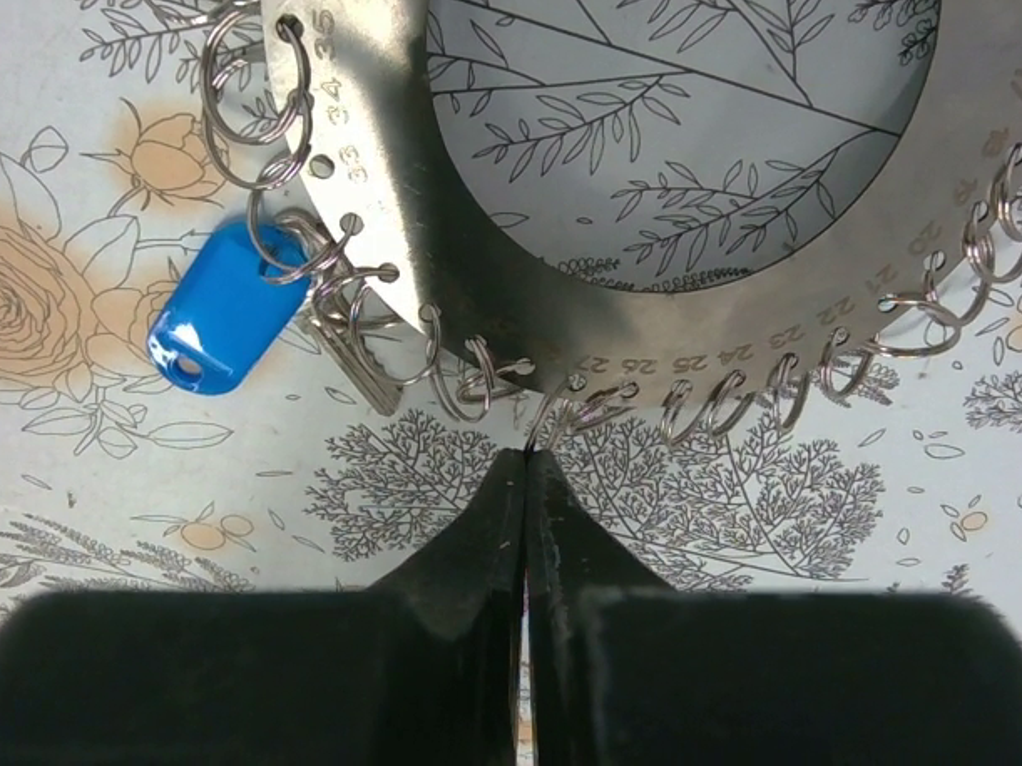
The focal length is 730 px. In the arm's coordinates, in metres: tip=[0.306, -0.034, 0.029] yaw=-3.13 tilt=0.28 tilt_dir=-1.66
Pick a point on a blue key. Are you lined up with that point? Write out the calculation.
Blue key: at (224, 315)
Where the gripper would land: (524, 391)
Offset right in the image ≈ -0.062 m
Offset up in the image ≈ 0.025 m
Image right, in the arm's axes = (cos(yaw), sin(yaw)) = (cos(-3.13), sin(-3.13)) = (-1.000, -0.012)
Image up, in the arm's axes = (-sin(yaw), cos(yaw)) = (0.012, -1.000)
Move = offset right × image right + offset up × image up = -0.062 × (-1.000, -0.012) + 0.025 × (0.012, -1.000) = (0.062, -0.024) m
Goal = tip + move = (0.306, -0.034) + (0.062, -0.024) = (0.368, -0.058) m
Distance to move = √(0.062² + (-0.024)²) = 0.066 m
Lined up (within 0.02 m)? 0.066 ≥ 0.02, so no
